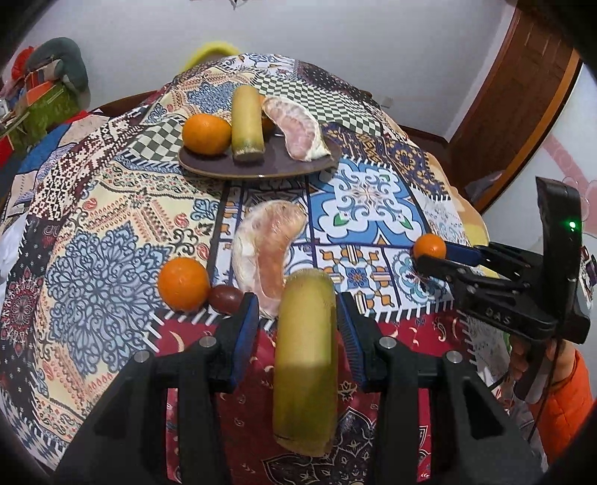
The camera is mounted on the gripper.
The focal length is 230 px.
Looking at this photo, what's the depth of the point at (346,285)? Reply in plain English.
I'd say 6.9 inches.
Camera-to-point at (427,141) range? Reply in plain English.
Roughly 71.0 inches.
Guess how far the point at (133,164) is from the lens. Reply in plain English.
It's 8.1 inches away.
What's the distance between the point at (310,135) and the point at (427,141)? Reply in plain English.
roughly 84.0 inches
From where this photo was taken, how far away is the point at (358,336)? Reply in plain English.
Depth: 3.2 inches.
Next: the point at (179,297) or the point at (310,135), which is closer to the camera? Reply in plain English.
The point at (179,297) is nearer.
